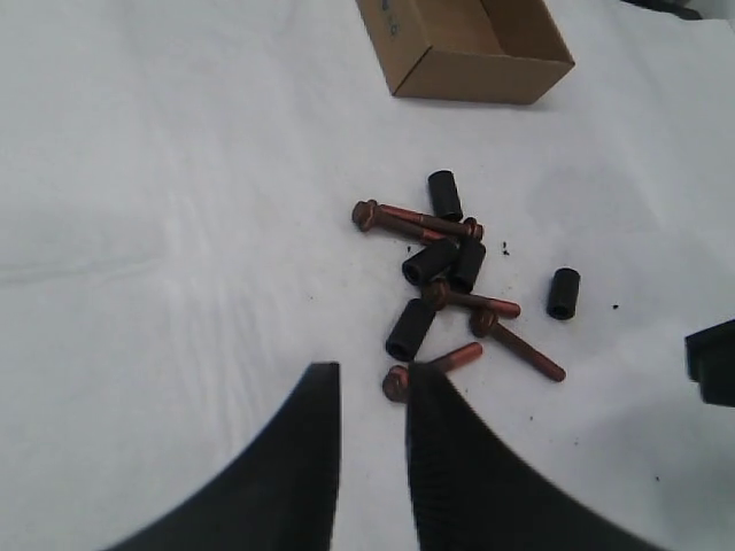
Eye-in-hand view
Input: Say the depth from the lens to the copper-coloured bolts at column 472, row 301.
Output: around 35.0 centimeters
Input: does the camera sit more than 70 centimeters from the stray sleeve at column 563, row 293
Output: no
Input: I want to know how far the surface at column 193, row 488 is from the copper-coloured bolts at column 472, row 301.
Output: around 18.9 centimeters
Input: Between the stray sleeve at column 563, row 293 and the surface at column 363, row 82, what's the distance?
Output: around 20.2 centimeters
